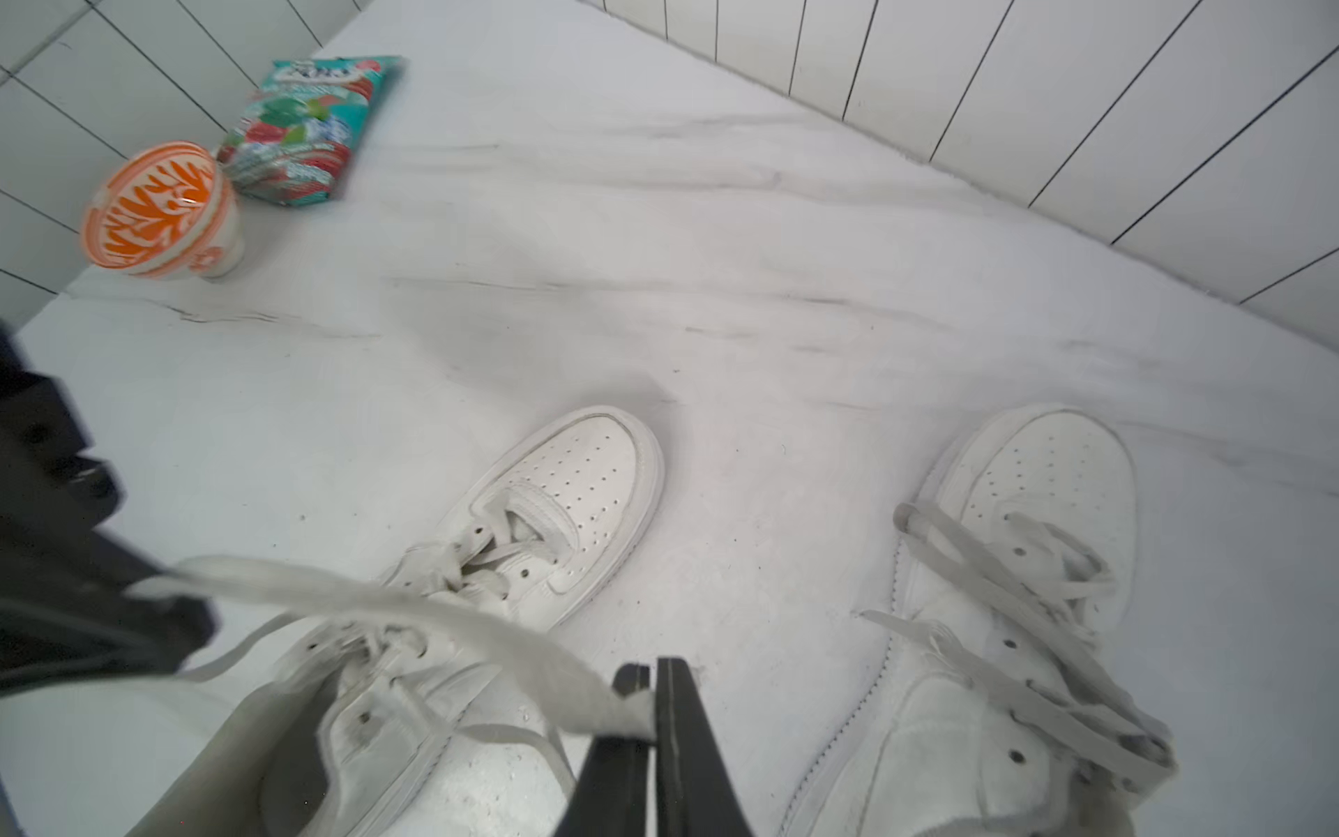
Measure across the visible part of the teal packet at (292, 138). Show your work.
True size ≈ 15.1 cm
Endpoints: (260, 197), (336, 58)
Apparent size = √((336 - 260)² + (197 - 58)²) = 158 px
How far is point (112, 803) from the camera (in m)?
0.288
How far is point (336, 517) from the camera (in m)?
0.325
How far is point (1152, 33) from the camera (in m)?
0.246
